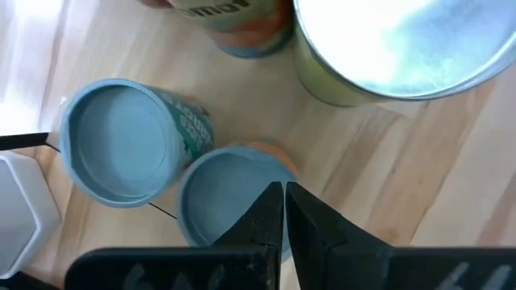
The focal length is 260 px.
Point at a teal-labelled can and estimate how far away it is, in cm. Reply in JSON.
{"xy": [137, 129], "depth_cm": 13.7}
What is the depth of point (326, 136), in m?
0.229
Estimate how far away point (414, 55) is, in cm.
8.3
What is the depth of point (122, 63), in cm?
24.0
